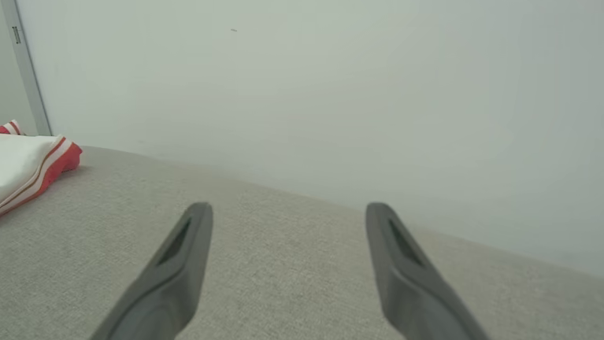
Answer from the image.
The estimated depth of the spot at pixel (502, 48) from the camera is 45.8 centimetres.
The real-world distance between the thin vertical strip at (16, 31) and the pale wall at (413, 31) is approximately 89.2 centimetres.
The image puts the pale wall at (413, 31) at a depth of 49.6 centimetres.
